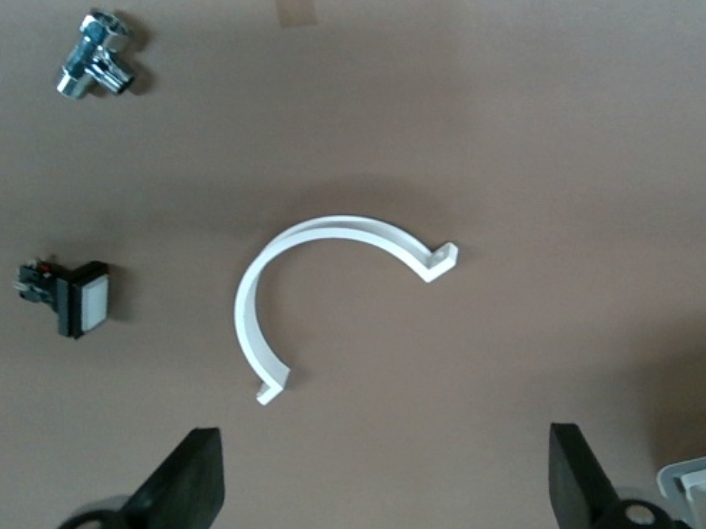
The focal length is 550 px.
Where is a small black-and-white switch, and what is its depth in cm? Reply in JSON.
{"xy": [67, 301], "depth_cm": 39.4}
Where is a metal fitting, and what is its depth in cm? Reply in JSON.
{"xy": [96, 57], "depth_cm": 34.2}
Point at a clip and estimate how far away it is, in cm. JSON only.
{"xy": [250, 302], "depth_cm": 41.4}
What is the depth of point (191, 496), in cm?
12.9
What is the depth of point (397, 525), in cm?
51.2
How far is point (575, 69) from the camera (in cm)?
34.7
